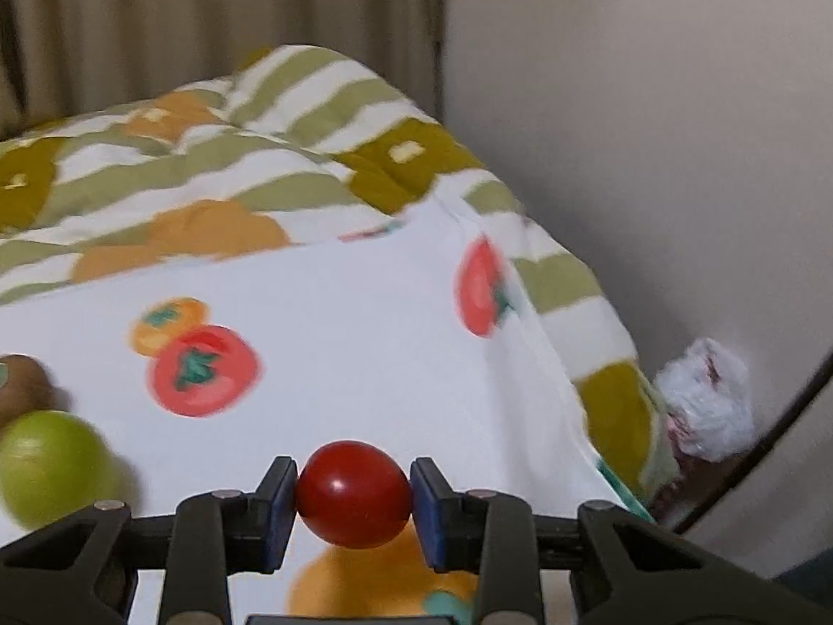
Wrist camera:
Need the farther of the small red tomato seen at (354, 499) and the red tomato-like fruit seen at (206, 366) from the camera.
red tomato-like fruit
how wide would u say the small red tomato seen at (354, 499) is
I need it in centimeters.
2.9
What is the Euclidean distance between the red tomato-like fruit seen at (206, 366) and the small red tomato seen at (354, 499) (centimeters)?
16.8
